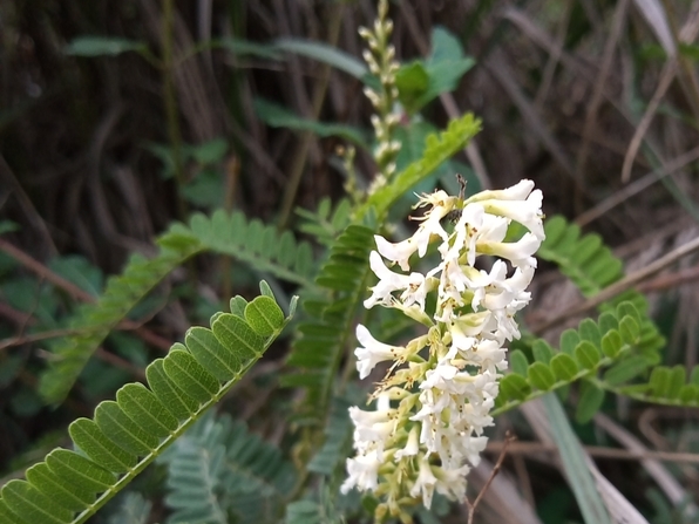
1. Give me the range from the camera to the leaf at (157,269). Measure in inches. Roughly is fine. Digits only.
13
